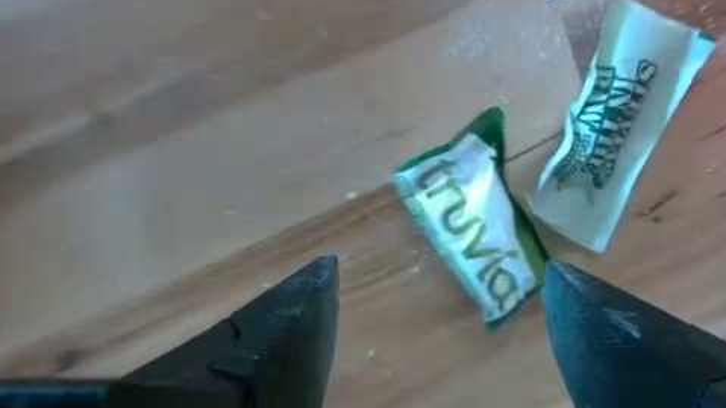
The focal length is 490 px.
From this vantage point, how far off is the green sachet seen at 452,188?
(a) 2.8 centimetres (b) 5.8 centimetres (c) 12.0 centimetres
(c) 12.0 centimetres
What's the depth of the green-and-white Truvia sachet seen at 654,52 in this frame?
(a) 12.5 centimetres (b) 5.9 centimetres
(a) 12.5 centimetres
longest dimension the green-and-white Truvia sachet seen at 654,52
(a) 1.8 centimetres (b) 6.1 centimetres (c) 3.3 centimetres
(b) 6.1 centimetres
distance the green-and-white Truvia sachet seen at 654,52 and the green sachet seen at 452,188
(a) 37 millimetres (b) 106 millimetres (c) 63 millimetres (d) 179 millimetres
(c) 63 millimetres
